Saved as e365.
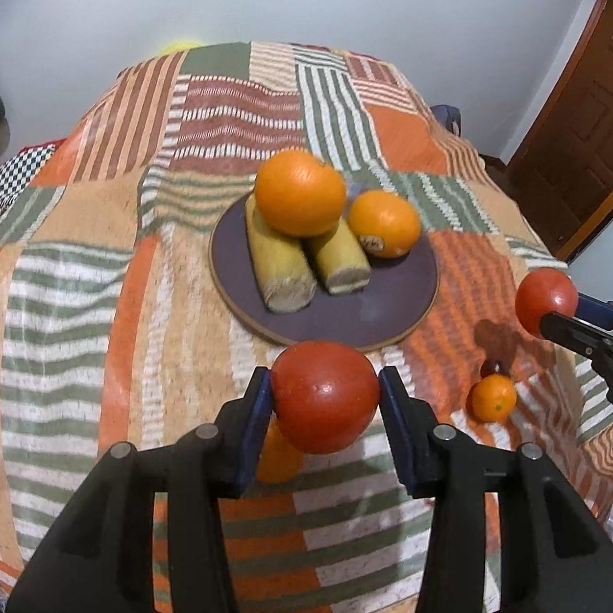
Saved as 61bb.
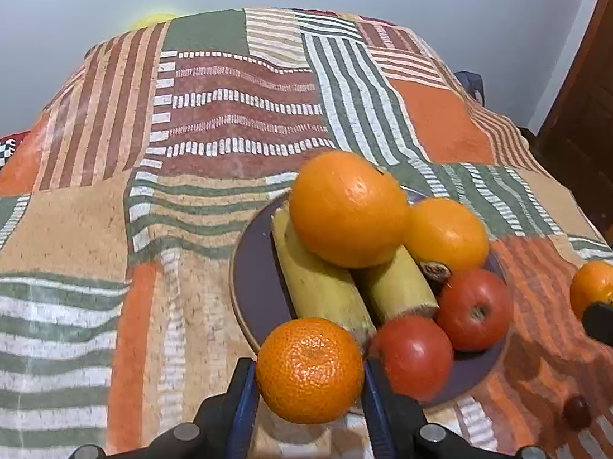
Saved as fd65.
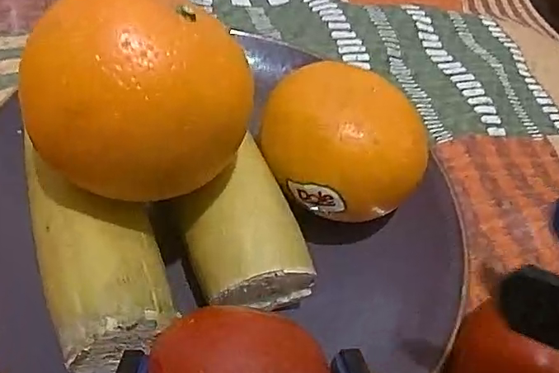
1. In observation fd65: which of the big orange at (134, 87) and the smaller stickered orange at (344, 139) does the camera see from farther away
smaller stickered orange
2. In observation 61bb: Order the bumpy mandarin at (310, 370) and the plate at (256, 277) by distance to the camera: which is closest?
bumpy mandarin
